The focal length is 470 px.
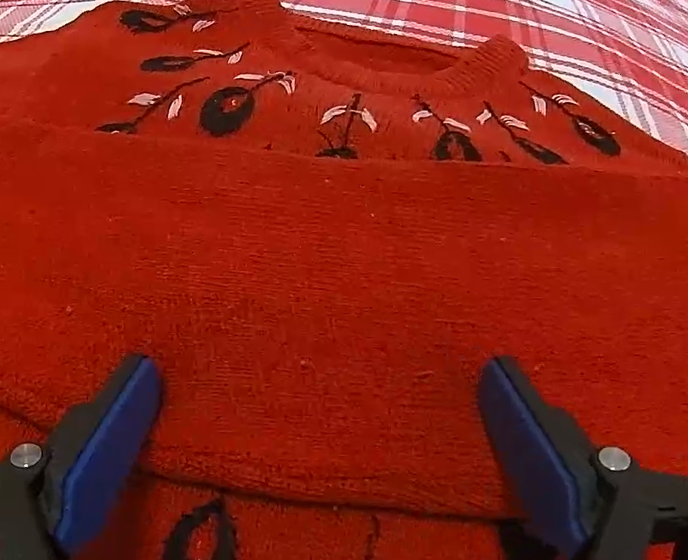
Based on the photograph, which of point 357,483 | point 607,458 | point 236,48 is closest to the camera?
point 607,458

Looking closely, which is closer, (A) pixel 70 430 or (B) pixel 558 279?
(A) pixel 70 430

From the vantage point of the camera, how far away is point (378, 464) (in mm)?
97

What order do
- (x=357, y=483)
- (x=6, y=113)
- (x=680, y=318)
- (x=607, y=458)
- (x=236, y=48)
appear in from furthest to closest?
1. (x=236, y=48)
2. (x=6, y=113)
3. (x=680, y=318)
4. (x=357, y=483)
5. (x=607, y=458)

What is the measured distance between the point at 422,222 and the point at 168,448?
0.091 metres

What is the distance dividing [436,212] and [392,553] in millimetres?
94

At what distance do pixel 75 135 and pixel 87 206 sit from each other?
3.5cm

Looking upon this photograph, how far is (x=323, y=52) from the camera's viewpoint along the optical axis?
19.7 centimetres

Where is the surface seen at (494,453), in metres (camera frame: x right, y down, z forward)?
(0.035, 0.041, 0.099)

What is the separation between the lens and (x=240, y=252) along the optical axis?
0.120m

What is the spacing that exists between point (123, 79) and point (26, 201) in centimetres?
7.7

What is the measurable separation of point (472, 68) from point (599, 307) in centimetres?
13.4

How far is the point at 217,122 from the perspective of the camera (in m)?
0.152

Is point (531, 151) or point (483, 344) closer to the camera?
point (483, 344)

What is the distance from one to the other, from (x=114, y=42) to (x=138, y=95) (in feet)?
0.180

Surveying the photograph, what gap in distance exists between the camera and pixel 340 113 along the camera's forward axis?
16.2 centimetres

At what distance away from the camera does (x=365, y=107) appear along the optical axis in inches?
6.57

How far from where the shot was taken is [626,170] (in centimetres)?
16.9

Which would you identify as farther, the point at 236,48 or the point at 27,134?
the point at 236,48

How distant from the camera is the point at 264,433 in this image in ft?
0.321

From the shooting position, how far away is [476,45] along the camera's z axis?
231 mm

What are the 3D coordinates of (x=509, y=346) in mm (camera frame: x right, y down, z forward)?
(42, 18, 114)

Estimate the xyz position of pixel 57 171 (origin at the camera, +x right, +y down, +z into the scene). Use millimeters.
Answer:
(-92, -33, 126)
